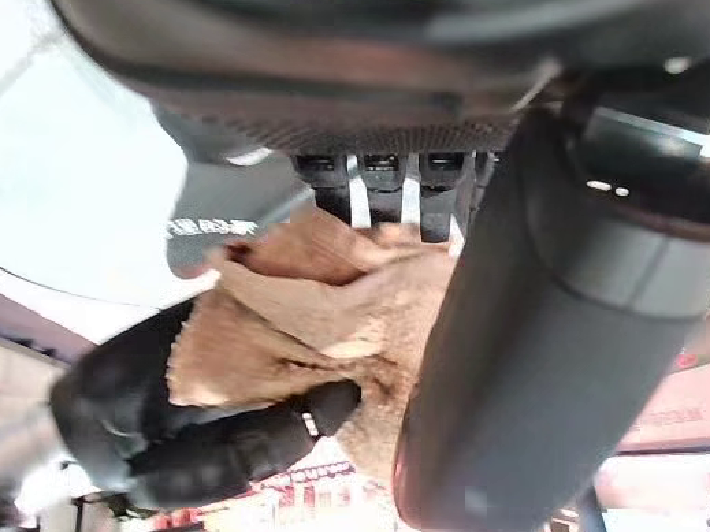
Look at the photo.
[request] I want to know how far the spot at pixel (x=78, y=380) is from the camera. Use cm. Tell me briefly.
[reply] About 24.0 centimetres from the camera.
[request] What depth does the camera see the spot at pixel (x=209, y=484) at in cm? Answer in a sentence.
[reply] It's roughly 21.0 centimetres from the lens.
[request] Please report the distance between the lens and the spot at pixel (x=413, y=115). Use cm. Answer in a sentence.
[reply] It's 6.3 centimetres away.
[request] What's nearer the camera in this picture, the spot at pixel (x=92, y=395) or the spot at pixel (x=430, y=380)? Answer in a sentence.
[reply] The spot at pixel (x=430, y=380) is the nearer one.
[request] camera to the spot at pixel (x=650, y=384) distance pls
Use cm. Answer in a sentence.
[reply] Its depth is about 5.8 centimetres.
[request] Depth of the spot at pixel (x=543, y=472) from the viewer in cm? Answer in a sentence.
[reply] The spot at pixel (x=543, y=472) sits about 7.3 centimetres away.
